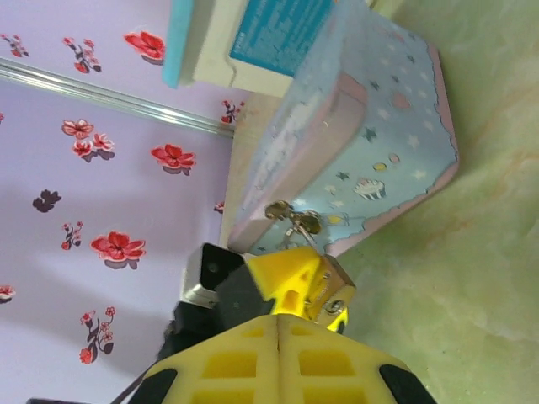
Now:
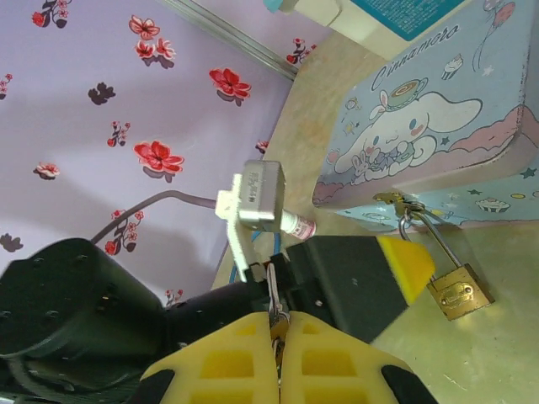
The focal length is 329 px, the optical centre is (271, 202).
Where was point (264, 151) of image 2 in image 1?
[222, 212]
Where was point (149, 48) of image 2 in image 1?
[86, 145]
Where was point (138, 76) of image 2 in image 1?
[80, 174]
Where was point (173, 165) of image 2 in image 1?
[135, 250]
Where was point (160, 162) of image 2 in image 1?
[121, 251]
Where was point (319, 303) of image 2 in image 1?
hidden
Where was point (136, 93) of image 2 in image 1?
[82, 191]
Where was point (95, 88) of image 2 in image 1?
[39, 197]
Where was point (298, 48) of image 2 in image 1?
[229, 108]
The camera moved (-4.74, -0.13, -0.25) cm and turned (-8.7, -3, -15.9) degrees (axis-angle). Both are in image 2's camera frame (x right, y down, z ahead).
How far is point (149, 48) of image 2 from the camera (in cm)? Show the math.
In image 1: (86, 145)
Lens distortion: small
Corrected for the turn = (86, 145) rotated by (8.7, 3, 15.9) degrees = (129, 46)
Parallax in x = 129 - 149 = -20 px
Pixels from centre = 129 - 271 = -142 px
Depth = (focal length × move right - pixels from centre × move ahead) / parallax = (329 × (-4.74) - (-142) × (-0.25)) / (-20) = (-1559.46 - 35.5) / (-20) = -1594.96 / (-20) = 79.7 cm
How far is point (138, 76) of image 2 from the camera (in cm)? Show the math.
In image 1: (80, 174)
Lens distortion: small
Corrected for the turn = (80, 174) rotated by (8.7, 3, 15.9) degrees = (118, 75)
Parallax in x = 118 - 138 = -20 px
Pixels from centre = 118 - 271 = -153 px
Depth = (focal length × move right - pixels from centre × move ahead) / parallax = (329 × (-4.74) - (-153) × (-0.25)) / (-20) = (-1559.46 - 38.25) / (-20) = -1597.71 / (-20) = 79.9 cm
